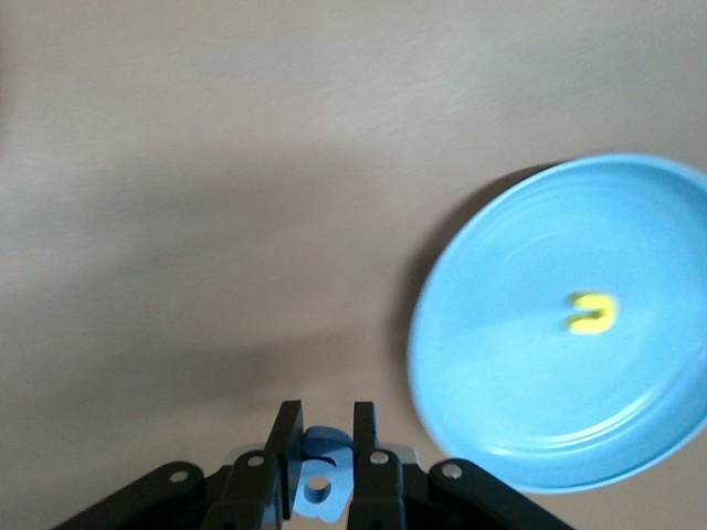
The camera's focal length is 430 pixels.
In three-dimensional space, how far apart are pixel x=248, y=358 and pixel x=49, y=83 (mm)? Somewhere around 167 millimeters.
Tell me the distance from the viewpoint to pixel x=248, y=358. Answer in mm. Maybe 243 millimeters.
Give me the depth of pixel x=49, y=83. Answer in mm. It's roughly 199 millimeters from the lens.
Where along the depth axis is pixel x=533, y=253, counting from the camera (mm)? It's about 234 millimeters away.
